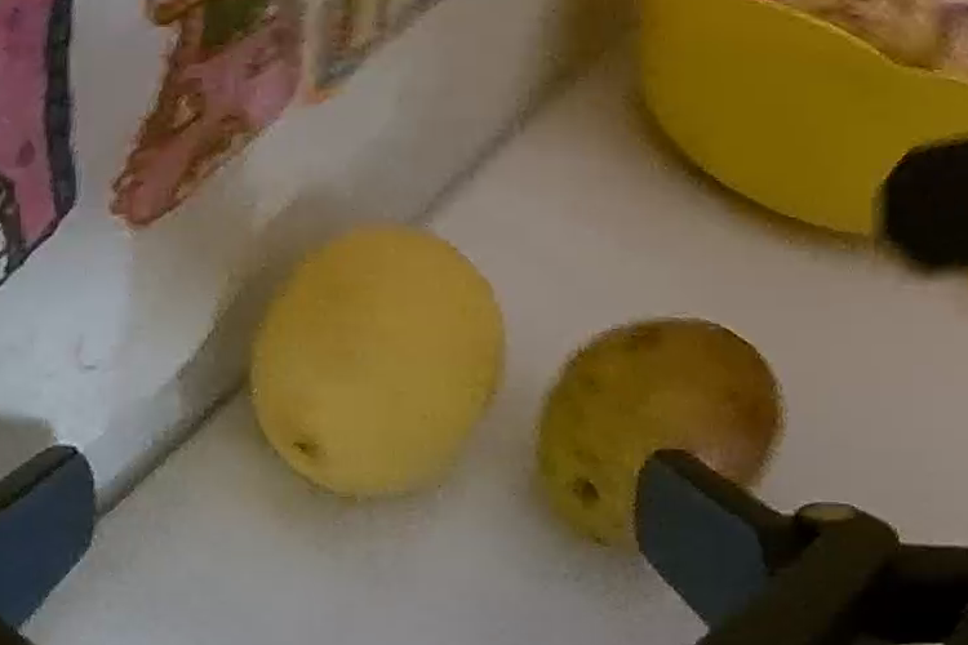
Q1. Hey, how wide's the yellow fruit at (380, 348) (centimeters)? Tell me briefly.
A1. My estimate is 5 centimetres.

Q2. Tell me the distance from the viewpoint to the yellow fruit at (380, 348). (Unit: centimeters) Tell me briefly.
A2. 19 centimetres.

